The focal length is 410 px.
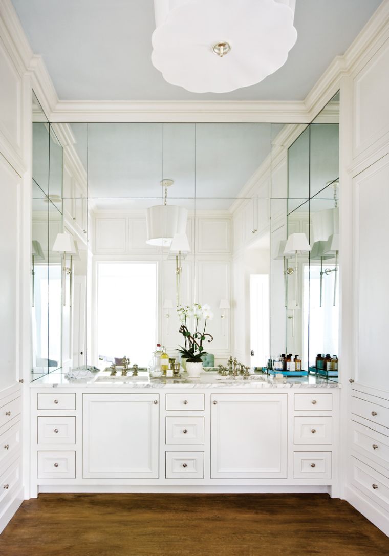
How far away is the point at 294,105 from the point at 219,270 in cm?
152

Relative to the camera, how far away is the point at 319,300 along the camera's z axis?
3232mm

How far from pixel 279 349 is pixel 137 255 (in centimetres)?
143

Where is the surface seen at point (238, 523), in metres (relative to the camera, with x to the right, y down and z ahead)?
(0.27, 1.53, 2.57)

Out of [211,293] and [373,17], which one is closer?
[373,17]

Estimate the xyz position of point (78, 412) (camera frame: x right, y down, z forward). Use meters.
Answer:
(-0.84, 0.97, 2.96)

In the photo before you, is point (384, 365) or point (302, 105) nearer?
point (384, 365)

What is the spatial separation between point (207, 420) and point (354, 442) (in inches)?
40.1

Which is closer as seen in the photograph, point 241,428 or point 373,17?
point 373,17

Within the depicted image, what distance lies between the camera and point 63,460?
2.94 meters

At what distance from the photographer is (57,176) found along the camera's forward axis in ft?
11.1

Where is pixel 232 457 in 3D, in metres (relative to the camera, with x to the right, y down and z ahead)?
(0.28, 1.31, 2.99)

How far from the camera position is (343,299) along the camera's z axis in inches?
115

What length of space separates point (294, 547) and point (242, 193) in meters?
2.54

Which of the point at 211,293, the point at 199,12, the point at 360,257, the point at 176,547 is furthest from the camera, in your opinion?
the point at 211,293

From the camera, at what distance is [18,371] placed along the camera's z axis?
9.13 feet

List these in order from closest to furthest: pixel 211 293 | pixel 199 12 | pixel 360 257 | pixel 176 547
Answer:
pixel 199 12
pixel 176 547
pixel 360 257
pixel 211 293

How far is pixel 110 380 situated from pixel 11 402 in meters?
0.76

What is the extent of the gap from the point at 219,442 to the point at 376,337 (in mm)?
1335

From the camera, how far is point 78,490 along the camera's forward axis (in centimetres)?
299

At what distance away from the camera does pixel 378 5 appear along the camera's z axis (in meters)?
2.39

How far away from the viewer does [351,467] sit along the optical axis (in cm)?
283

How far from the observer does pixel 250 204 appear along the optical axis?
3.52 metres
